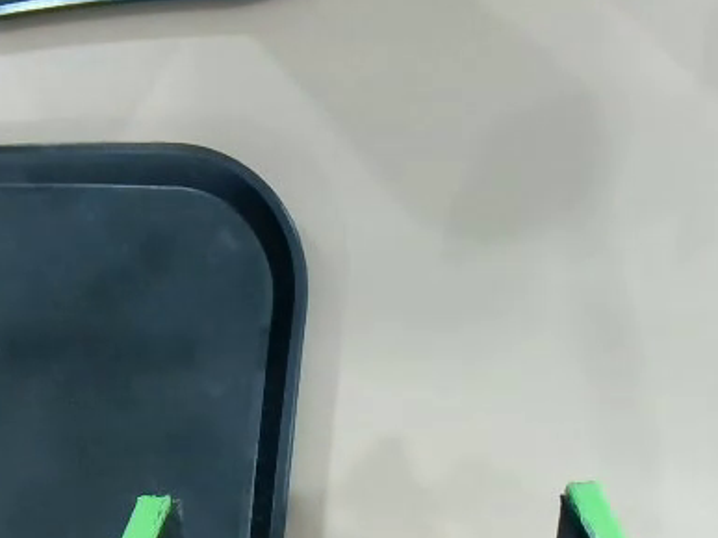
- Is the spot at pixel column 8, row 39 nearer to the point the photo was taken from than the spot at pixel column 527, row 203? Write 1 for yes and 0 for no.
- 0
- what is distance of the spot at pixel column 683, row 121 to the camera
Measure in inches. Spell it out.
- ten inches
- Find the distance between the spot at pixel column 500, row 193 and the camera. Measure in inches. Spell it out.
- ten inches
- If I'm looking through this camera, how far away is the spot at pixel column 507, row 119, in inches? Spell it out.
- ten inches
